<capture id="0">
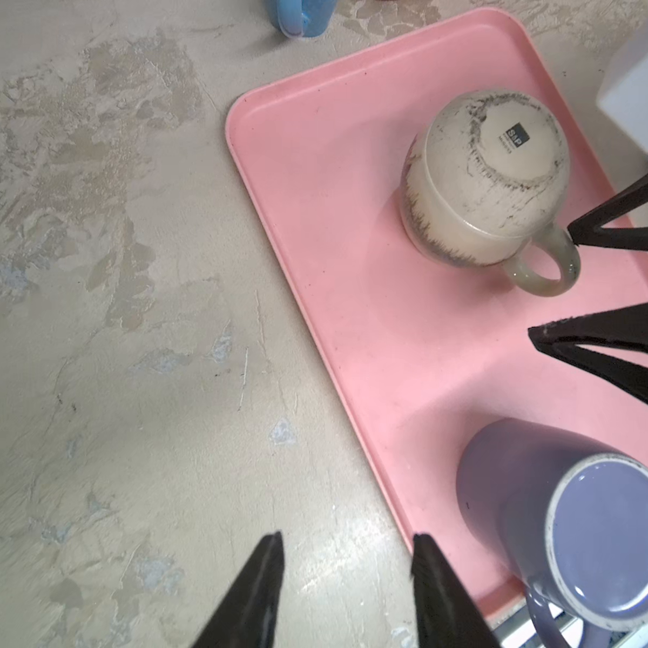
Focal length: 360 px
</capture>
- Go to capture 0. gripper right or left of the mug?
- left
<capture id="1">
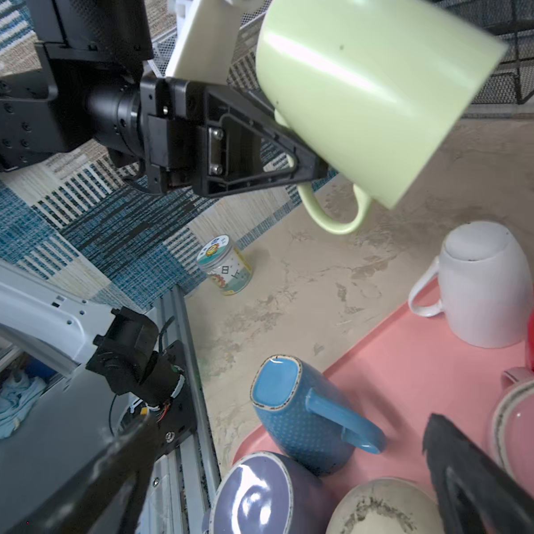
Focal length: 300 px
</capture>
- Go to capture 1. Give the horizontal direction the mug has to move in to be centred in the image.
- left
